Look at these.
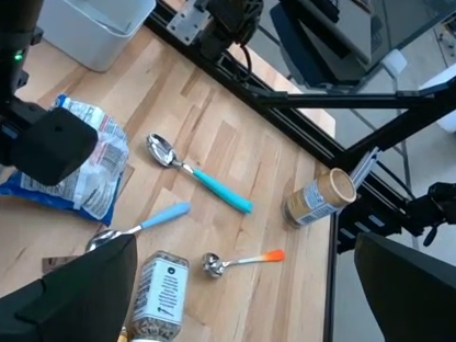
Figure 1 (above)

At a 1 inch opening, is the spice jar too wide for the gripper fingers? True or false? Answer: True
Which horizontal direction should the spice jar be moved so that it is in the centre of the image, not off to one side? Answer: Left
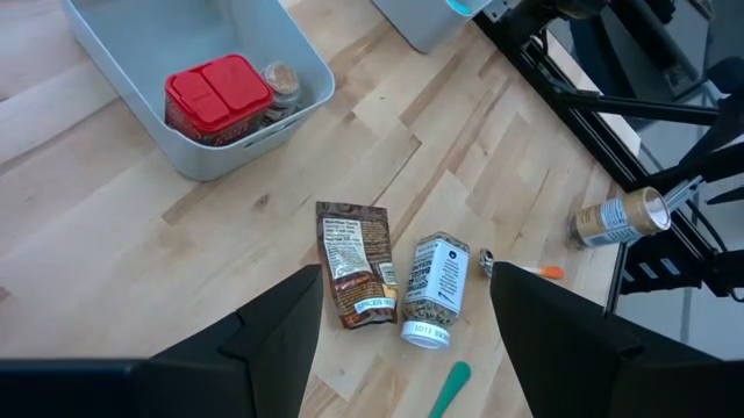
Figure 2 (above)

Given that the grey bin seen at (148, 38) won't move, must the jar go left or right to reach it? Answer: Left
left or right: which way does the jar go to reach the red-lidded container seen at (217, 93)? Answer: Left
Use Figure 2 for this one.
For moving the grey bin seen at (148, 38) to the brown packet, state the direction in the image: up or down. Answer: Down
